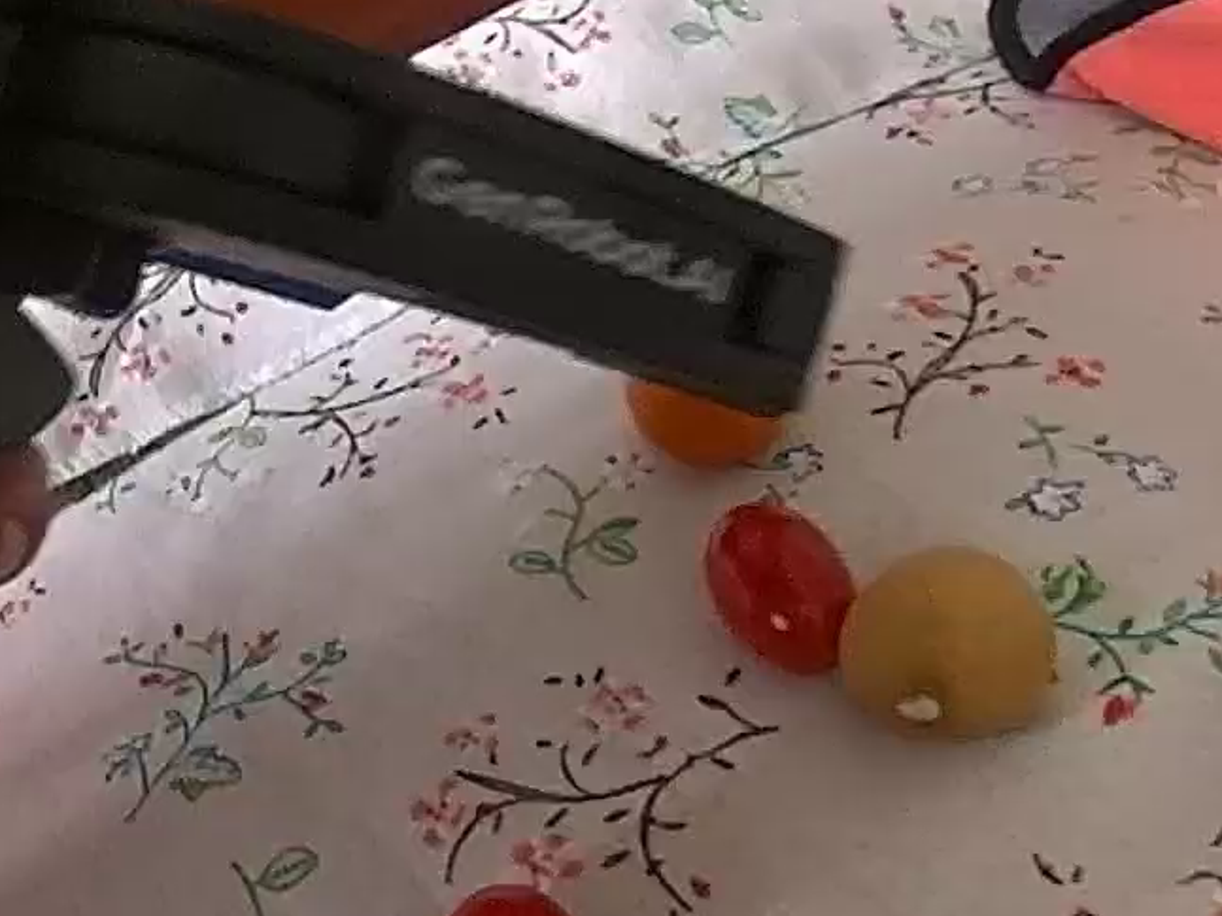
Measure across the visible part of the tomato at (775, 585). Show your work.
Physical size: about 2.3 cm
Edges: (757, 657), (795, 513)
Apparent size = sqrt((795 - 757)^2 + (657 - 513)^2) = 149 px
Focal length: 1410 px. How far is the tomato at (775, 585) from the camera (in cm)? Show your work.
Distance from the camera = focal length * physical size / apparent size = 1410 * 2.3 / 149 = 21.8 cm
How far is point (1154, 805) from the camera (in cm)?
18.0
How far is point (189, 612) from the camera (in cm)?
26.4
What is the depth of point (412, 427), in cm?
28.0
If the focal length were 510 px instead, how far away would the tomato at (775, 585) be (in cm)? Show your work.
Distance from the camera = focal length * physical size / apparent size = 510 * 2.3 / 149 = 7.9 cm
